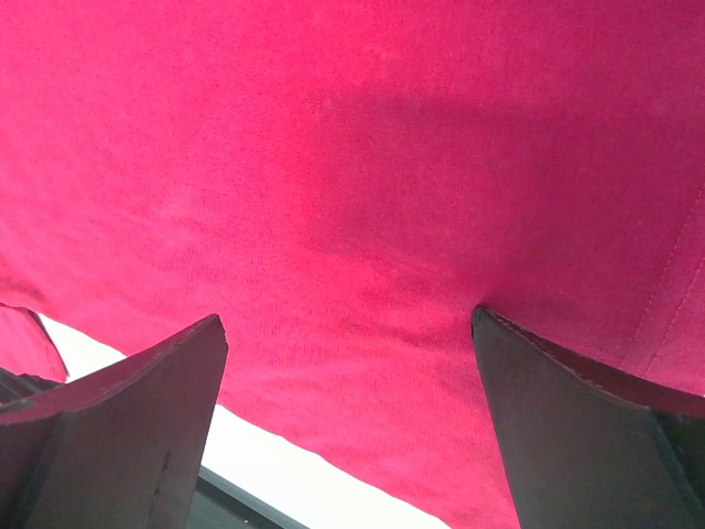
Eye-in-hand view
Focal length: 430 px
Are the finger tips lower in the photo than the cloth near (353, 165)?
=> yes
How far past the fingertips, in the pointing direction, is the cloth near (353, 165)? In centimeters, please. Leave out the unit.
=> 3.6
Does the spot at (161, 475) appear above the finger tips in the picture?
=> no
